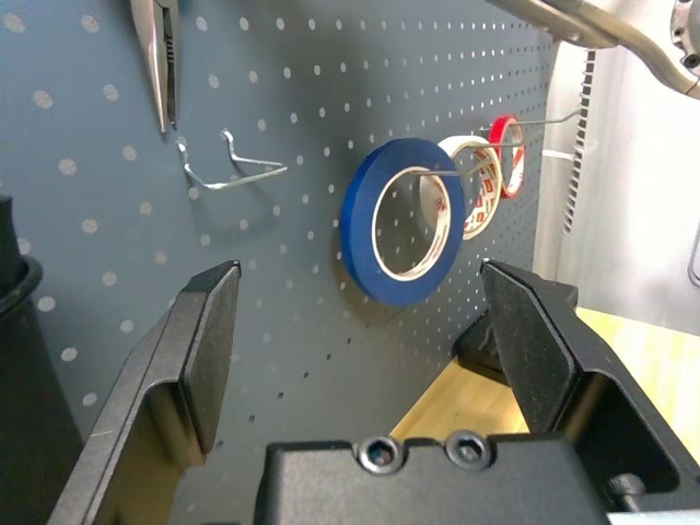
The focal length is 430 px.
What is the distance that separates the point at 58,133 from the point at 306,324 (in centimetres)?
18.6

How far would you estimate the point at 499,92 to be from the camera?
49.8cm

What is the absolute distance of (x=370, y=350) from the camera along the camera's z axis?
377mm

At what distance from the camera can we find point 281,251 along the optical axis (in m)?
0.270

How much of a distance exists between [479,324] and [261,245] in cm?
39.6

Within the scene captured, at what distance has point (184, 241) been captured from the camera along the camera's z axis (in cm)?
21.5

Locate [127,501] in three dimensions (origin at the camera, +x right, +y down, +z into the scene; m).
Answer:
(-0.035, 0.037, 0.067)

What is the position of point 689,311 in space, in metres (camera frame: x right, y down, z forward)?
(0.638, 0.085, 0.794)

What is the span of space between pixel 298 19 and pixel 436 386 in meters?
0.402

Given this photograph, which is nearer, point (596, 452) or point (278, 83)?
point (596, 452)

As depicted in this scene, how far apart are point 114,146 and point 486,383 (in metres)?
0.460

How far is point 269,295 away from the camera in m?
0.269

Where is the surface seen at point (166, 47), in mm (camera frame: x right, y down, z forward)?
(-80, -95, 184)

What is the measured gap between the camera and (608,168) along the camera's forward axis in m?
0.785

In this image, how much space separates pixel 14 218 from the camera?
0.157 meters

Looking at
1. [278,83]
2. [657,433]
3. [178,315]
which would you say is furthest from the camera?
[278,83]

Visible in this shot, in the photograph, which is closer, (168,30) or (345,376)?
(168,30)

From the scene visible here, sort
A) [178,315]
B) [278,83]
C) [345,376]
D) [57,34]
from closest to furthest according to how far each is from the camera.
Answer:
[178,315] < [57,34] < [278,83] < [345,376]

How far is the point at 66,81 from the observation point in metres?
0.162

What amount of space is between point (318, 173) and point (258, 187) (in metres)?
0.052

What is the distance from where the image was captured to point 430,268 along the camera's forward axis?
37.9 centimetres

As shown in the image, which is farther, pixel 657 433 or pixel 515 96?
pixel 515 96

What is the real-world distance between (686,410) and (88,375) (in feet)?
1.878
